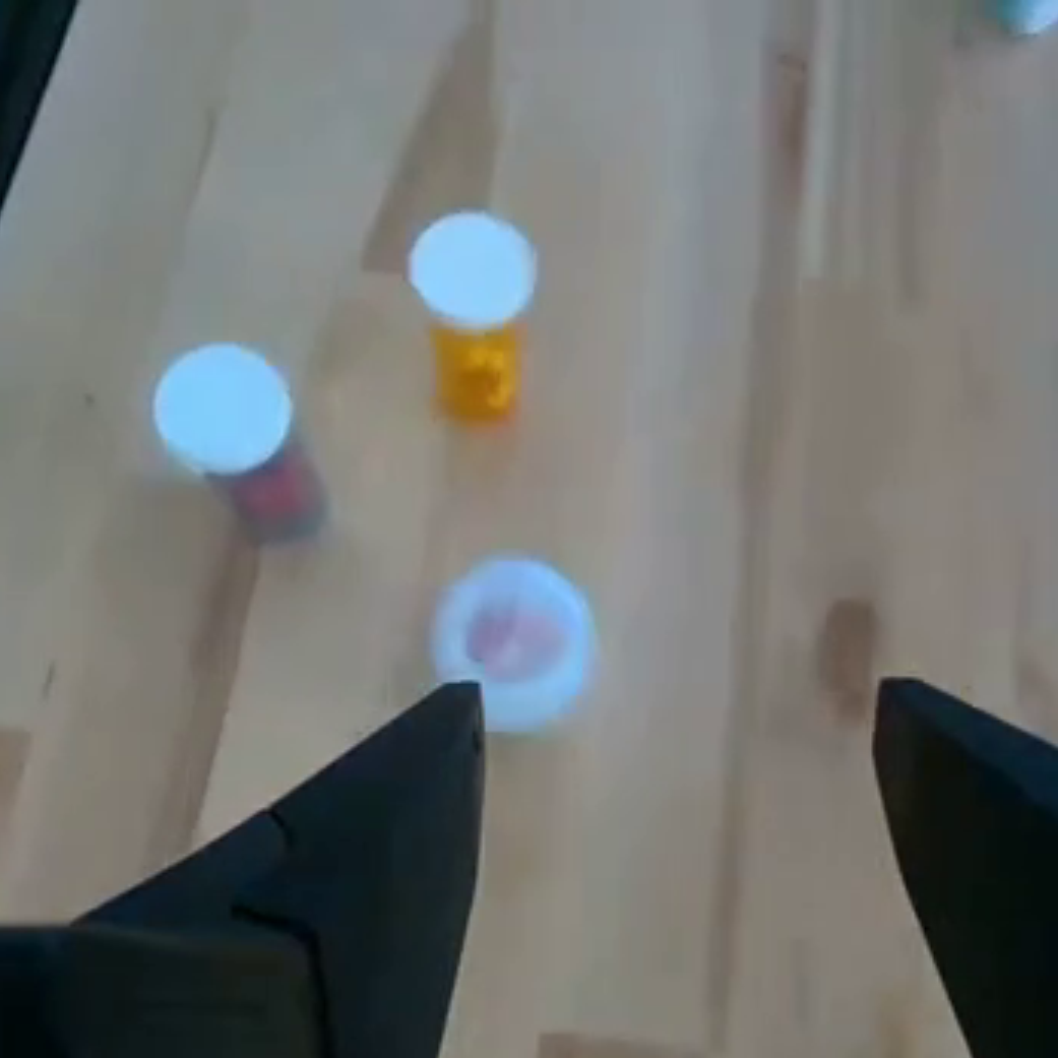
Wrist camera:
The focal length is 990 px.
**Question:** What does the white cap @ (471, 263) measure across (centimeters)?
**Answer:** Roughly 2.7 centimeters.

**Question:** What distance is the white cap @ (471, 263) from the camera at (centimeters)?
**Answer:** Around 21.6 centimeters.

